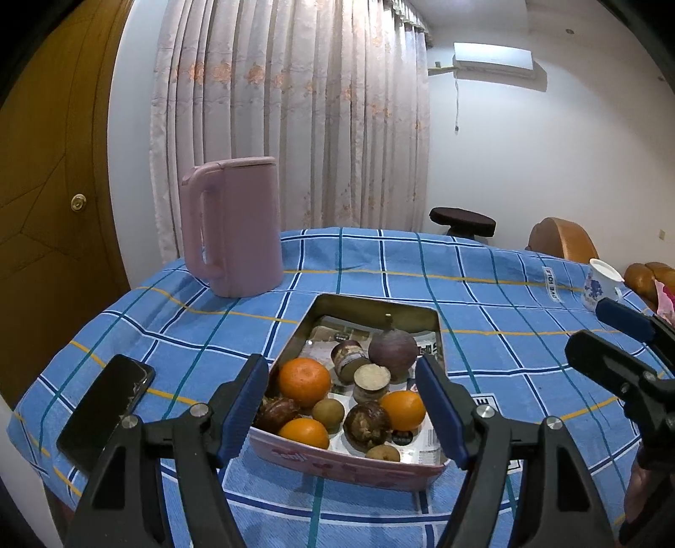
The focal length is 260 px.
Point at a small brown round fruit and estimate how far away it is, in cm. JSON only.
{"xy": [383, 452], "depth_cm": 16.3}
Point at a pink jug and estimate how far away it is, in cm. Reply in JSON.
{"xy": [228, 198], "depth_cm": 32.7}
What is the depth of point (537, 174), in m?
1.785
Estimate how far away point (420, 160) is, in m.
2.214
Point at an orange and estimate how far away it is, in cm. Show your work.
Location: (306, 381)
Endpoints: (282, 366), (325, 395)
Apparent span = sqrt((325 - 282)**2 + (395 - 366)**2) = 52 px
Real span ~ 4.5 cm
Depth = focal length * real span / apparent span = 260 * 4.5 / 52 = 22.5 cm
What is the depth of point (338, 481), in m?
0.158
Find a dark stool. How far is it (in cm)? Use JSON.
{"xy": [465, 223], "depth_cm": 195.2}
